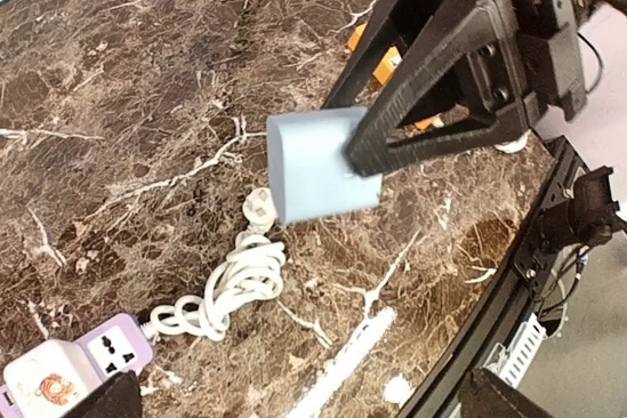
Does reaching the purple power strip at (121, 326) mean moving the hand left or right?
left
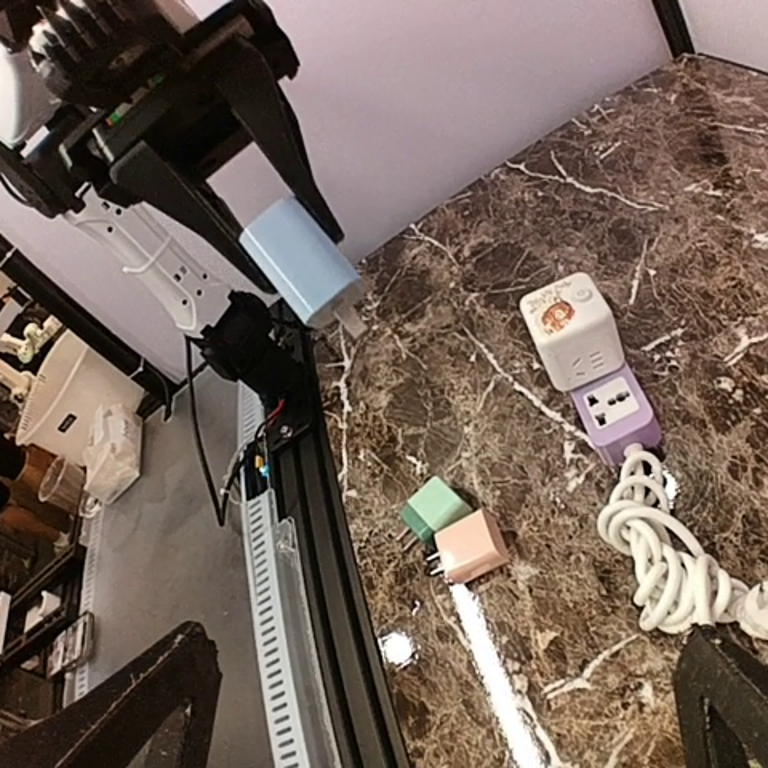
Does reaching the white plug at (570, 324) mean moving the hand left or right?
right
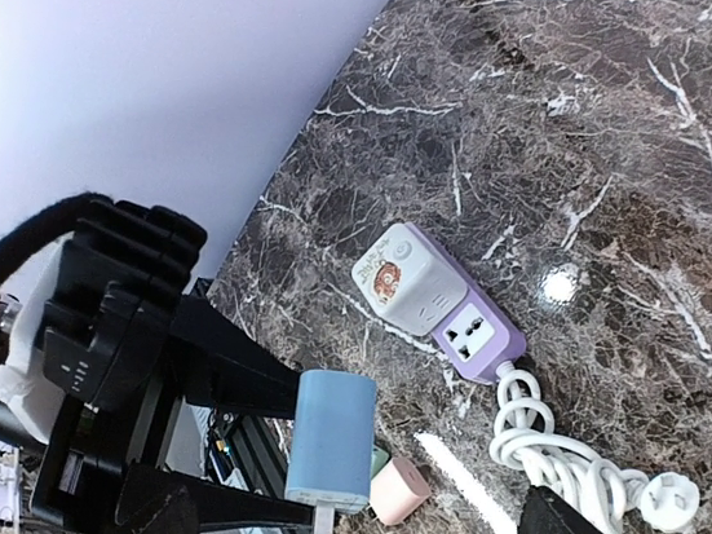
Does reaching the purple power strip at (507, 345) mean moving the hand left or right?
right
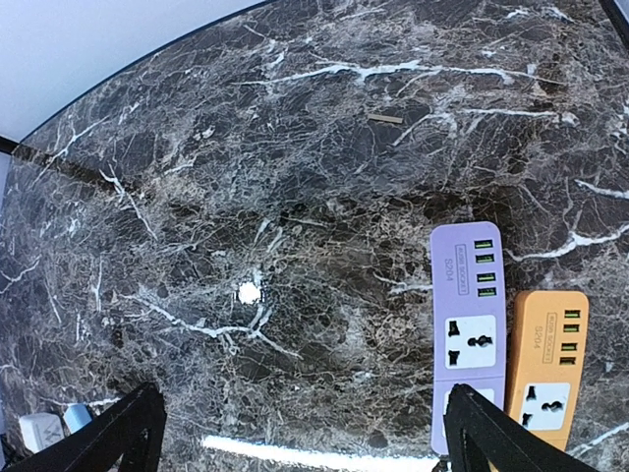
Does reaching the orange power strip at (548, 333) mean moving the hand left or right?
right
